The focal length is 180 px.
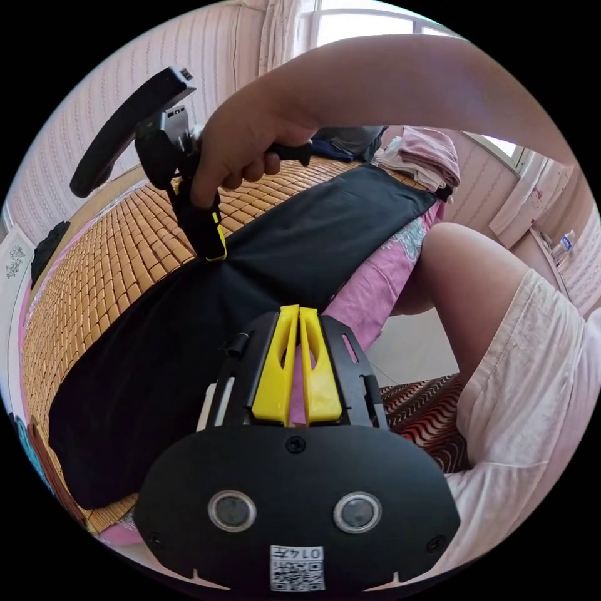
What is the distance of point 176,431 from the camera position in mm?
118

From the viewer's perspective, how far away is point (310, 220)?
0.26 m

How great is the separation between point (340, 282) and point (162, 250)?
0.936 feet

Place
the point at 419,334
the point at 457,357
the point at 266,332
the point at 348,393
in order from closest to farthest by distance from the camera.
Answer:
the point at 348,393, the point at 266,332, the point at 457,357, the point at 419,334

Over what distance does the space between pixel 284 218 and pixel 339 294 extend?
0.15 m

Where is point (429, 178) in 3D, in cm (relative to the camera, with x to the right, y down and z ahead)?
(42.0, -41.9, 39.6)

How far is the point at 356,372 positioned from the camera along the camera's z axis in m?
0.07

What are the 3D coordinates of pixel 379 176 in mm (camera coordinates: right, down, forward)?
(220, -368, 392)

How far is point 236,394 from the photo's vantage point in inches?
2.53

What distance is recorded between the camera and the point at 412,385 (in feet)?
1.30

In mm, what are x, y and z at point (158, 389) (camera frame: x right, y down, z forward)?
(-148, 86, 134)

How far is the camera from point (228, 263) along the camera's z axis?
0.21 metres

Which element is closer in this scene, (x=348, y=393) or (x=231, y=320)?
(x=348, y=393)

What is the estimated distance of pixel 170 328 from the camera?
0.17 metres

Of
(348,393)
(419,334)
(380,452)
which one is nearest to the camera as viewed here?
(380,452)

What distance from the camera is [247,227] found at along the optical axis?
0.794ft

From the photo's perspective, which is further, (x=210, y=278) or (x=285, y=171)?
(x=285, y=171)

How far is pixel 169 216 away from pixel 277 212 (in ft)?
0.81

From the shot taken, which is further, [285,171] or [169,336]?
[285,171]

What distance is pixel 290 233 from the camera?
0.781ft

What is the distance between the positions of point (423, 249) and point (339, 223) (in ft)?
0.65

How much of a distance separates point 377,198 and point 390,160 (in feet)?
1.10

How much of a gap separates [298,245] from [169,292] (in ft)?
0.59
